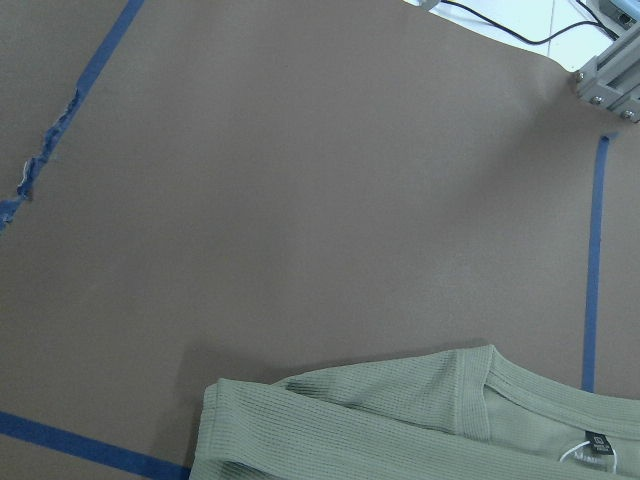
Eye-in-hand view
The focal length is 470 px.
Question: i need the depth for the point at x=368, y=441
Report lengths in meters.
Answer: 0.274 meters

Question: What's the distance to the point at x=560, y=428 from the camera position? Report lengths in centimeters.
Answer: 30.7 centimeters

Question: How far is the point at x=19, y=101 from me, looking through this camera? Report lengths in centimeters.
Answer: 29.7 centimeters

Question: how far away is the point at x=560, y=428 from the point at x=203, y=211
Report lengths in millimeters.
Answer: 275 millimeters

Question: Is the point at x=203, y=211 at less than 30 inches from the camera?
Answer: Yes

